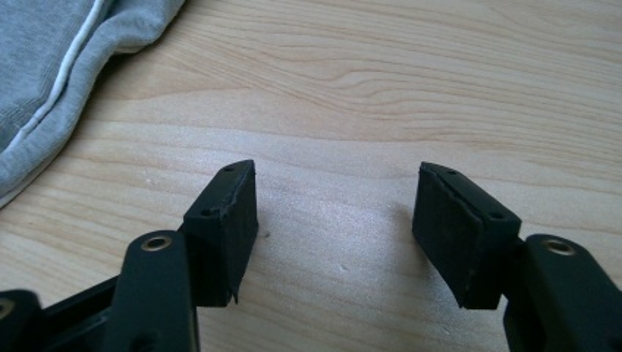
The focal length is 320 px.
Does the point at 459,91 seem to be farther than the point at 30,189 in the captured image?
Yes

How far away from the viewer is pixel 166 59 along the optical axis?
0.481 ft

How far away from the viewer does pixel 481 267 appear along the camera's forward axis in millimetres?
67

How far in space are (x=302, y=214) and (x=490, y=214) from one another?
0.059m

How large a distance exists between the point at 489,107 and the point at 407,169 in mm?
50

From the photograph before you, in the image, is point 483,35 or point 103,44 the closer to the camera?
point 103,44

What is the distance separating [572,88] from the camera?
14.0 cm

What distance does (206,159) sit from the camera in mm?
120

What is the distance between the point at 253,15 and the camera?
163 mm

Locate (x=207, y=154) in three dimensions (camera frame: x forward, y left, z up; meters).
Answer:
(0.121, 0.039, 0.008)

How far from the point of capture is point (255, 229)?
10.4cm

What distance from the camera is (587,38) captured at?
157 mm

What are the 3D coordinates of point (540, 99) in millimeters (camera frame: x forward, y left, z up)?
(137, -100, 33)

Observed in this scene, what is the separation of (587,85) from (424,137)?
84 mm

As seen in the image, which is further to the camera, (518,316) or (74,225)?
(74,225)

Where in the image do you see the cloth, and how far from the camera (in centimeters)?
(50, 50), 12.9 centimeters

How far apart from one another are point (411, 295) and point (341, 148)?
0.057 metres

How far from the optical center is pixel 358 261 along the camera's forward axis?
102mm
